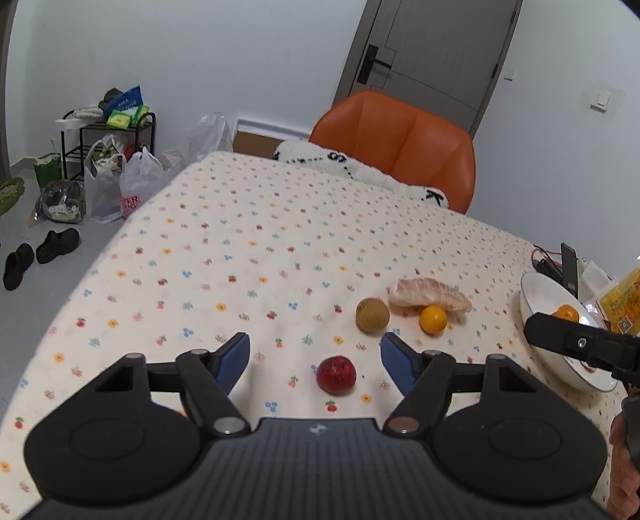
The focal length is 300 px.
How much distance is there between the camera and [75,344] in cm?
14.2

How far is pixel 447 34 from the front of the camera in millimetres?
1169

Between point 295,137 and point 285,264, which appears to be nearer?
point 285,264

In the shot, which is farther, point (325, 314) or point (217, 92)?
point (217, 92)

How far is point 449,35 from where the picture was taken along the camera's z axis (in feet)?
3.85

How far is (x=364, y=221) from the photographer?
0.39m

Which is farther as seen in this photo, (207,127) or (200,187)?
(207,127)

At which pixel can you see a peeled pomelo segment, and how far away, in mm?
(430,299), 254 mm

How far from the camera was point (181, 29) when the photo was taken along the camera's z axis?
1114 mm

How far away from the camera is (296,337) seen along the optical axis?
0.21 meters

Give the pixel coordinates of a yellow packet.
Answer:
(622,304)

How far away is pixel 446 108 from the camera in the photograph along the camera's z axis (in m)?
1.46

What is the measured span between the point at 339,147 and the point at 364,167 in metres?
0.11

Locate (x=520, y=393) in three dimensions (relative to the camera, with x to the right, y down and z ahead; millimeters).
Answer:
(55, 34, 62)

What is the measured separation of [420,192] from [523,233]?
0.78 m

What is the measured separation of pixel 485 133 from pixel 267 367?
1845 mm

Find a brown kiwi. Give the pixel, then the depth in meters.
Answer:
[372,315], 0.222 meters

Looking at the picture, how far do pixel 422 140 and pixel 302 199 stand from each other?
570 mm

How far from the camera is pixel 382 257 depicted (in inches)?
12.86

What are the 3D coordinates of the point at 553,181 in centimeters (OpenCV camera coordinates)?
(101.6, -37.4, 94.9)

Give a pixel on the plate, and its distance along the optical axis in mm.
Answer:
[536,296], 332 mm

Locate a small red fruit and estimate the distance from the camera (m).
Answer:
(336, 375), 0.173 m

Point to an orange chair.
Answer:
[396, 140]
